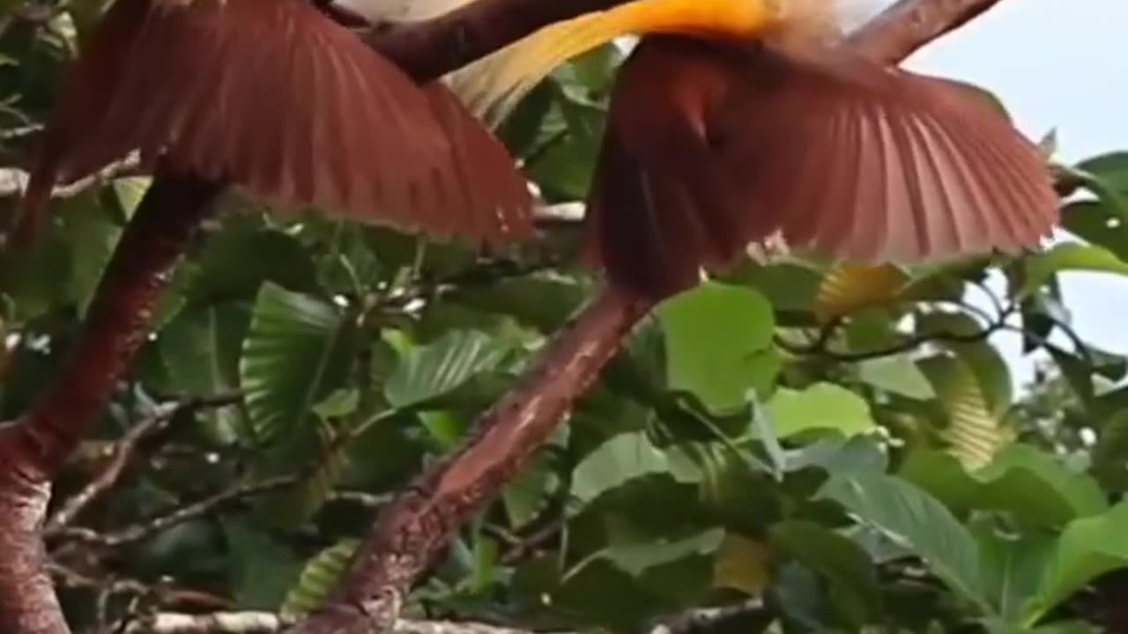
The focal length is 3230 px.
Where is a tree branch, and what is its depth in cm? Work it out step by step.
Position in the image: (129, 456)
Edge pixels: (43, 530), (241, 395)
Size in the image = √((241 - 43)² + (530 - 395)²) = 240 px
Real size ≈ 13.2 cm
Distance from the camera = focal length · real size / size in the image = 3230 · 13.2 / 240 = 177.7 cm
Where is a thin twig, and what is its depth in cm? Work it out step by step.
Position in the image: (175, 516)
Edge pixels: (55, 534), (299, 477)
Size in the image = √((299 - 55)² + (534 - 477)²) = 251 px
Real size ≈ 14.6 cm
Distance from the camera = focal length · real size / size in the image = 3230 · 14.6 / 251 = 187.9 cm
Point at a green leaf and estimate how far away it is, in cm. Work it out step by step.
Position in the image: (1010, 484)
Edge pixels: (901, 470), (1107, 504)
Size in the image = √((1107 - 901)² + (504 - 470)²) = 209 px
Real size ≈ 11.2 cm
Distance from the camera = focal length · real size / size in the image = 3230 · 11.2 / 209 = 173.1 cm
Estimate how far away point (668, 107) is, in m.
1.259
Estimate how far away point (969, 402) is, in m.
2.303
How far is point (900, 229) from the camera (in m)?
1.250
